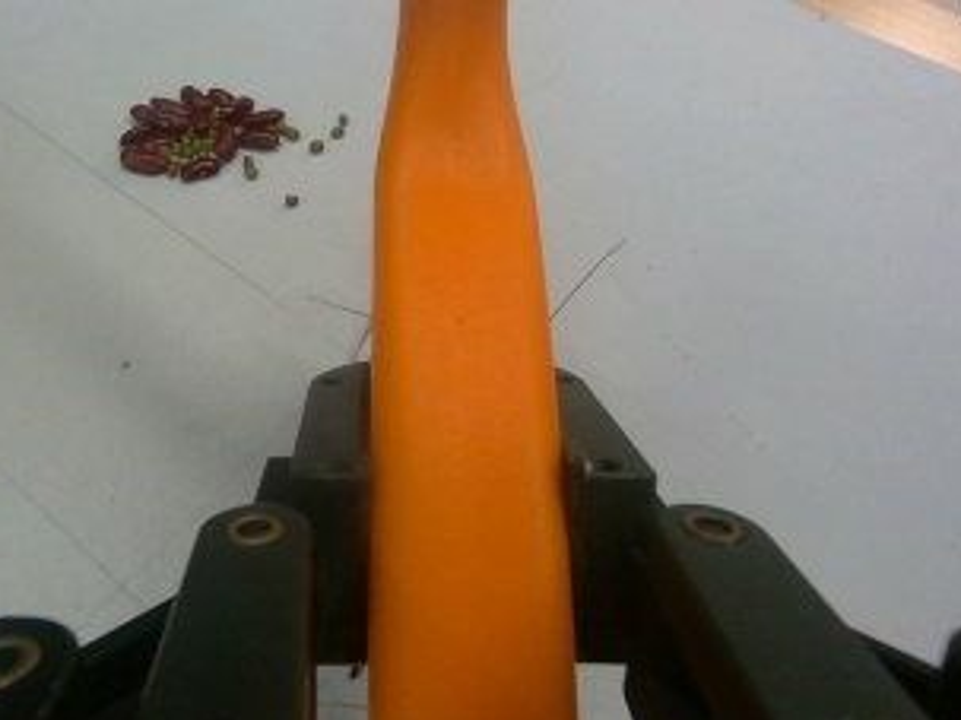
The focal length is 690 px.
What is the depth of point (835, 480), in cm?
20.3
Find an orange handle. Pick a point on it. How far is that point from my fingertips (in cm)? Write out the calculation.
Where the fingertips would meet: at (434, 420), depth ≈ 11.2 cm
Orange handle: at (470, 658), depth ≈ 7.2 cm
Ahead = object depth - fingertip depth = 7.2 - 11.2 = -4.0 cm
Right of the fingertips ≈ 0.1 cm
Down from the fingertips ≈ 2.3 cm
Straight-line distance = √(ahead² + right² + down²) = √((-4.0)² + 0.1² + 2.3²) = 4.6 cm
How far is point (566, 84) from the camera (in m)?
0.29
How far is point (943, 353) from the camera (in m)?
0.23
